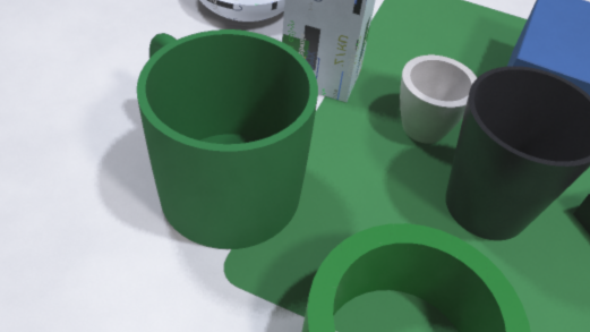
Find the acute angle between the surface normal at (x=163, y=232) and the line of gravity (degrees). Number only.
0

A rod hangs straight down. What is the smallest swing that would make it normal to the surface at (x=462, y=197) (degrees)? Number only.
82

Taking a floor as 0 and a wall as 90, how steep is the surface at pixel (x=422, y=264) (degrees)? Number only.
90

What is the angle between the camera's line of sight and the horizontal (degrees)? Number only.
50

